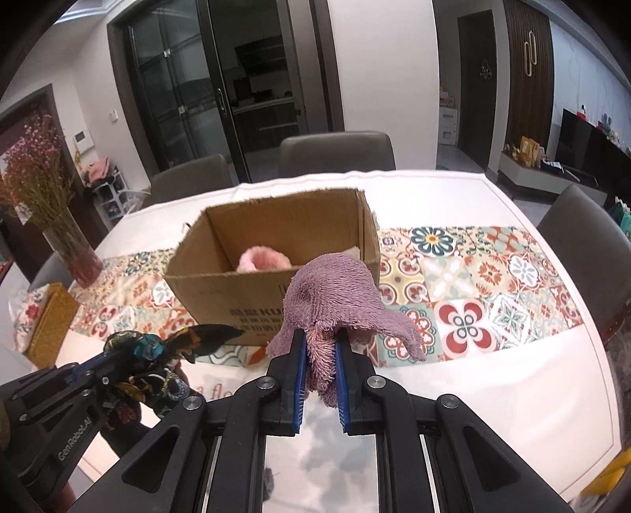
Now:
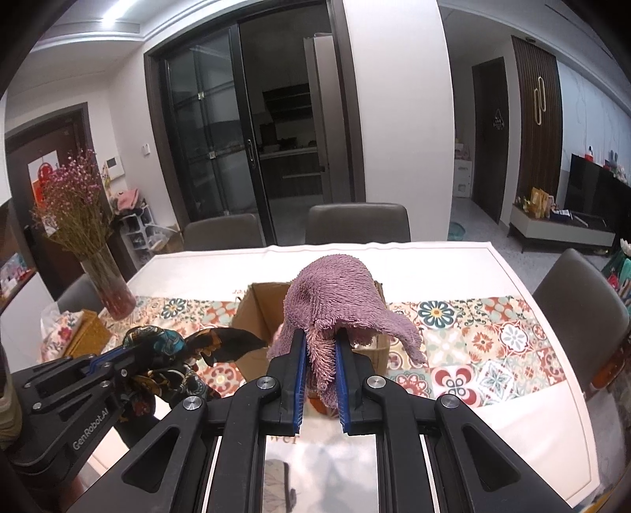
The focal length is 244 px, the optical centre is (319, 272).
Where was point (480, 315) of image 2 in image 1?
[483, 244]
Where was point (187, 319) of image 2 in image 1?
[149, 271]
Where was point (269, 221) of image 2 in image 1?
[244, 168]
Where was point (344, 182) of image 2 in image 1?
[321, 122]
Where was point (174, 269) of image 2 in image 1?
[141, 224]
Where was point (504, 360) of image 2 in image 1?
[516, 295]
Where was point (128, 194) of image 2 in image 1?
[99, 164]
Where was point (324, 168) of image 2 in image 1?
[300, 112]
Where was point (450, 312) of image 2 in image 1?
[449, 239]
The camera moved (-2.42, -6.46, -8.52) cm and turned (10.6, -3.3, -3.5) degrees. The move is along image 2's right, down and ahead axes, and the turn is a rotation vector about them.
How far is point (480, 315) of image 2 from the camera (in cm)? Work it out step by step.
In image 1: (483, 244)
Lens distortion: too large to triangulate
Depth ≈ 48.7 cm
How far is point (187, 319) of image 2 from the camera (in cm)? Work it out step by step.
In image 1: (149, 271)
Lens distortion: too large to triangulate
Depth ≈ 60.4 cm
